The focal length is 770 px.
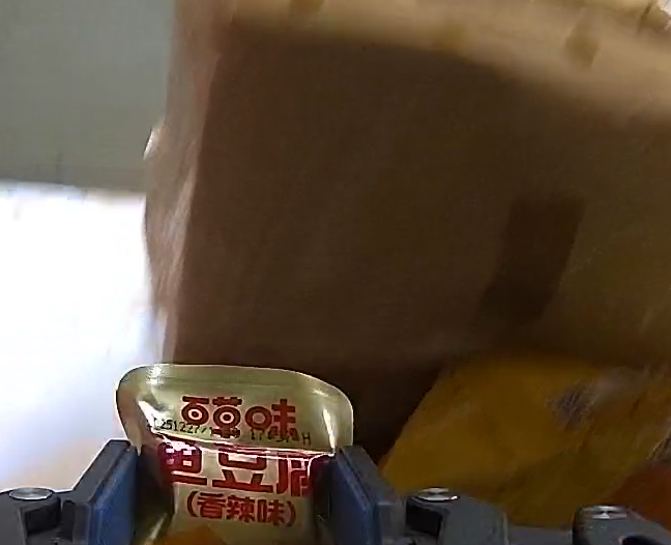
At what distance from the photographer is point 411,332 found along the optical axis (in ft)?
0.913

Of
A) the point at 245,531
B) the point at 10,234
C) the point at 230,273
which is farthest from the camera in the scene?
the point at 10,234

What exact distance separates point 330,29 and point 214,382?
120 mm

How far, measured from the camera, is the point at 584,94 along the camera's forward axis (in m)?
0.233

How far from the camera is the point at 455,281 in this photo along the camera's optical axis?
0.269m

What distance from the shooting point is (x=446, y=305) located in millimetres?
274

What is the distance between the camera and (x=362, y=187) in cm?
24.3

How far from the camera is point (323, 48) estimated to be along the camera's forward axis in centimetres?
21.7

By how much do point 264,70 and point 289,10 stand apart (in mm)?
19

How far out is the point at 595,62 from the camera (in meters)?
0.231

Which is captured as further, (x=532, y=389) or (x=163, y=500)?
(x=532, y=389)

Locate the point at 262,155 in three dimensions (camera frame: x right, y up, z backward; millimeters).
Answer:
(-22, 36, -234)

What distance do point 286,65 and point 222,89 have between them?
20 mm

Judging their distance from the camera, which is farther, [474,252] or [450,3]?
[474,252]

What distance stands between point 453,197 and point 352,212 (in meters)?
0.034

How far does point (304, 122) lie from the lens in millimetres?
229

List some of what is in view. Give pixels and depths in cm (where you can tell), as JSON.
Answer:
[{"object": "yellow bag", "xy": [536, 417]}, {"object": "tall cardboard box", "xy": [454, 158], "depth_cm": 24.2}, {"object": "gold snack packet", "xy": [236, 411], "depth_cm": 13.5}]

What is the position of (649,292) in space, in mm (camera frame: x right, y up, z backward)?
(125, -8, -289)
